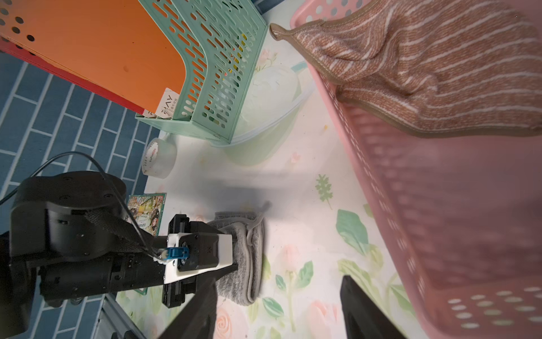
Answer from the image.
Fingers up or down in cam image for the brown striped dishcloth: Up.
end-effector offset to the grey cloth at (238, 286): Left: 0.055m, down: 0.182m and forward: 0.125m.
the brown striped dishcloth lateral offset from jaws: Right: 0.167m.
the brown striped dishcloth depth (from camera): 0.195m.
